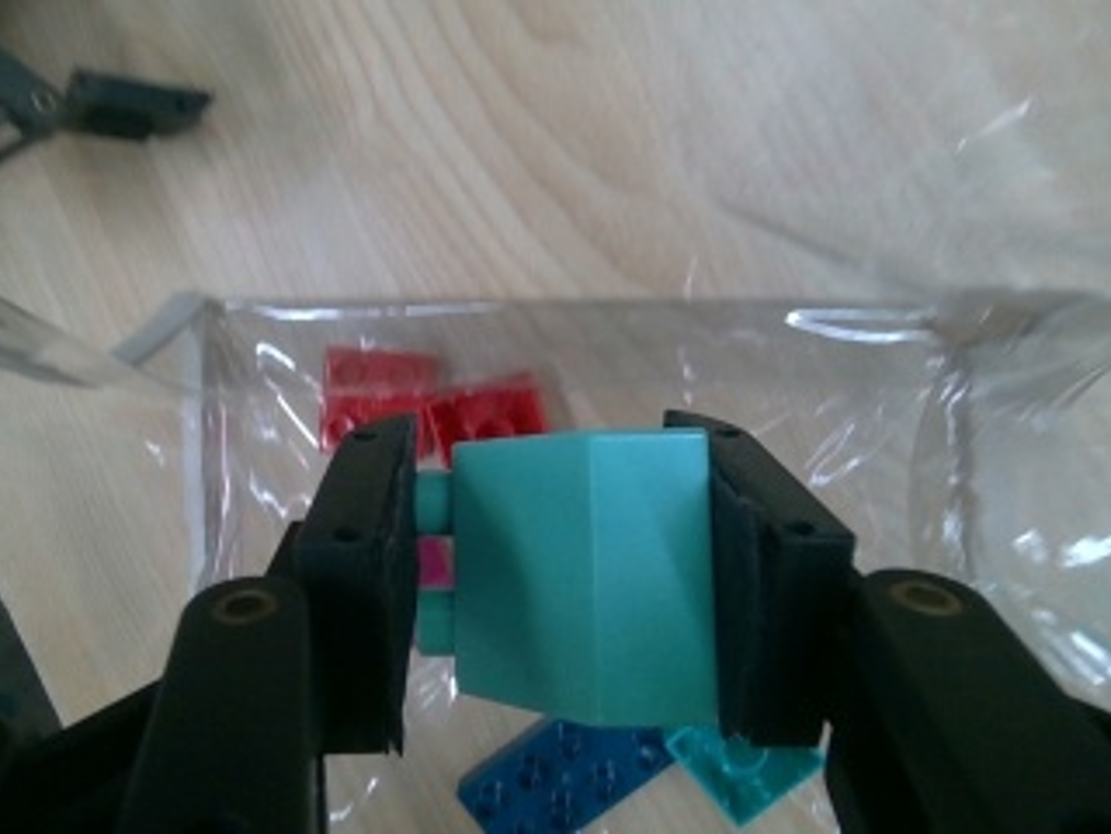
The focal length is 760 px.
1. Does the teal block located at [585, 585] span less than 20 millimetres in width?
no
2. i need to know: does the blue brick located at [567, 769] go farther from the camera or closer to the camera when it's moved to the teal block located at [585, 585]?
closer
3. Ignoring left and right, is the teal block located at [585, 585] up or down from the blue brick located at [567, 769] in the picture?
up
